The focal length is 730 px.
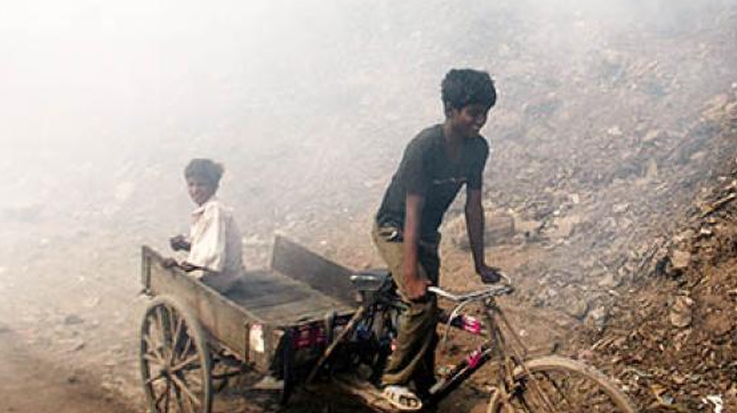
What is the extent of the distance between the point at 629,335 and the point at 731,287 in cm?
77

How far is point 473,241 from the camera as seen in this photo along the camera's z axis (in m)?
4.55

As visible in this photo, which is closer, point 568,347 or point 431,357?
point 431,357

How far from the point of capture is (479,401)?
5351 mm

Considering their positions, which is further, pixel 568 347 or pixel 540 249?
pixel 540 249

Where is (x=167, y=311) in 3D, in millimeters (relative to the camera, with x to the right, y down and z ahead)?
(-1380, 718, 4930)

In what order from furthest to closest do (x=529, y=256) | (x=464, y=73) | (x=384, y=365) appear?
(x=529, y=256) > (x=384, y=365) > (x=464, y=73)

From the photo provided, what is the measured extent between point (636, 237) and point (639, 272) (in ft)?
2.02

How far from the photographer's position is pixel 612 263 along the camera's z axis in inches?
259

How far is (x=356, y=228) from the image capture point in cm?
909

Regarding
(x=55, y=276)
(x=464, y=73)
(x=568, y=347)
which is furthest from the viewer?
(x=55, y=276)

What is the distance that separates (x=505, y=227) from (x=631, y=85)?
389cm

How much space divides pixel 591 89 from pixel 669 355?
6.19m

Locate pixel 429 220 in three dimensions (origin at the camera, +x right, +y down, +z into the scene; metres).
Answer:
(0.36, 0.08, 4.34)

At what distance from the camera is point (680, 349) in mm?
5199

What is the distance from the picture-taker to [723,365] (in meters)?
4.94

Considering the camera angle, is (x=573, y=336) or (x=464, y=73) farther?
(x=573, y=336)

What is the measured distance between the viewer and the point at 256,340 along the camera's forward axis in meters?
4.29

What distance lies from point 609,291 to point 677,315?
77 centimetres

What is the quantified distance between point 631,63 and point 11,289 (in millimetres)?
8899

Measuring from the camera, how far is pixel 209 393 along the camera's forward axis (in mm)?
4449

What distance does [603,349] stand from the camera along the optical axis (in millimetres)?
5562

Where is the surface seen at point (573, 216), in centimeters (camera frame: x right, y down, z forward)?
(211, 10, 772)
